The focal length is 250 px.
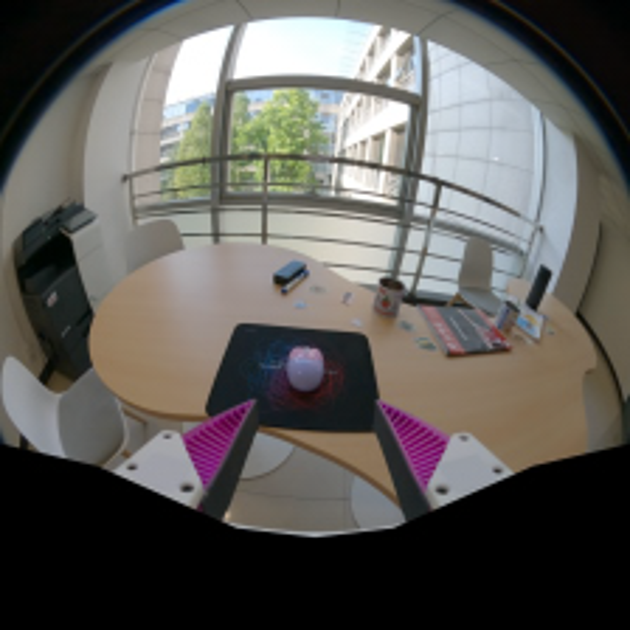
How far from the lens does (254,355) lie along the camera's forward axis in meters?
0.48

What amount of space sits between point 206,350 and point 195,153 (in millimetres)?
1843

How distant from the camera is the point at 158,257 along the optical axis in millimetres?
1100

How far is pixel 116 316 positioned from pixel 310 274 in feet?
2.05

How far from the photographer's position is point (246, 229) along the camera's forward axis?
6.117ft

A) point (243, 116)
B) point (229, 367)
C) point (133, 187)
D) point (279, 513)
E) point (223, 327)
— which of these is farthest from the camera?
point (133, 187)

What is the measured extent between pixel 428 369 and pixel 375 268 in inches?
64.61

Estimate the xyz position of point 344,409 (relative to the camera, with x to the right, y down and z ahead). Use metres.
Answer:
(0.050, 0.162, 0.397)

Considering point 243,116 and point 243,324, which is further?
point 243,116

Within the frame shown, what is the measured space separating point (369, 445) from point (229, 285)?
22.46 inches

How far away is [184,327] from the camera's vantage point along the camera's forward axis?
1.717ft

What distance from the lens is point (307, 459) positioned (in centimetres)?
101.1

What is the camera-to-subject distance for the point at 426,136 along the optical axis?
1337mm

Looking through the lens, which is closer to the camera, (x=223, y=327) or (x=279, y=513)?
(x=223, y=327)

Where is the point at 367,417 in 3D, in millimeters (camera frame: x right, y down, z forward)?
(87, 175, 385)

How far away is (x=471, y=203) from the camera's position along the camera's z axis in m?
1.61

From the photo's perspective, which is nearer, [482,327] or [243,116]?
[482,327]

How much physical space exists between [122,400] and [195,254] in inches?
26.56

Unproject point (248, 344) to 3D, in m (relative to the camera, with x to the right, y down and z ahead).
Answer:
(-0.139, 0.064, 0.502)

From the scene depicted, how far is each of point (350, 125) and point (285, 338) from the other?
1678mm

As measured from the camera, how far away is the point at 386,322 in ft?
2.02

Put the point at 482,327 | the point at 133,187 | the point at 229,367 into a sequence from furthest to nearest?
the point at 133,187
the point at 482,327
the point at 229,367

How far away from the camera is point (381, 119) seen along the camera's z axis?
1330mm
